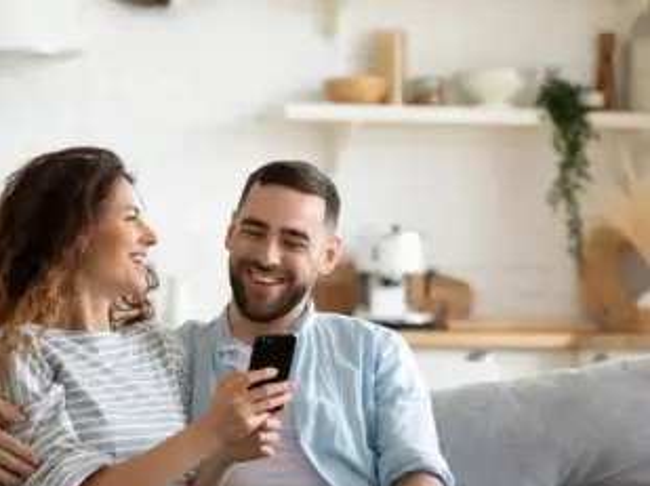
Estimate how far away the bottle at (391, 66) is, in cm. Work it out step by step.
Edge pixels: (389, 29), (389, 103)
True span ≈ 23.6 cm
Apparent span = 103 - 29 = 74 px
Focal length ≈ 1910 px
Depth = focal length * true span / apparent span = 1910 * 23.6 / 74 = 609.1 cm
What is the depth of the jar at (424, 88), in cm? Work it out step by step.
Edge pixels: (405, 91), (443, 91)
True span ≈ 12.2 cm
Apparent span = 443 - 405 = 38 px
Depth = focal length * true span / apparent span = 1910 * 12.2 / 38 = 613.2 cm
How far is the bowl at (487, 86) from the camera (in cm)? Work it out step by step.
Edge pixels: (461, 84), (523, 81)
True span ≈ 19.5 cm
Apparent span = sqrt((523 - 461)^2 + (84 - 81)^2) = 62 px
Depth = focal length * true span / apparent span = 1910 * 19.5 / 62 = 600.7 cm
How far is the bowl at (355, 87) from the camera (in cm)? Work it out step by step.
Edge pixels: (323, 88), (387, 88)
True span ≈ 19.8 cm
Apparent span = 387 - 323 = 64 px
Depth = focal length * true span / apparent span = 1910 * 19.8 / 64 = 590.9 cm
